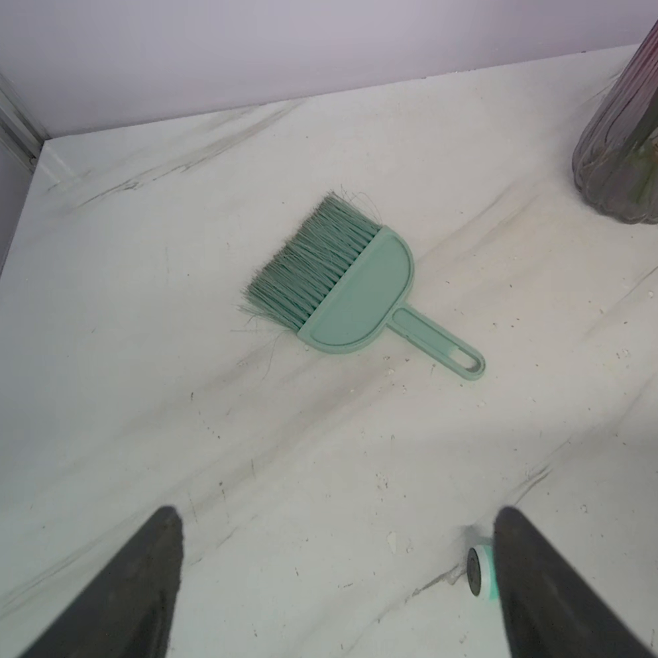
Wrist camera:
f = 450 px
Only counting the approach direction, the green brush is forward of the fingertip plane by 11 inches.
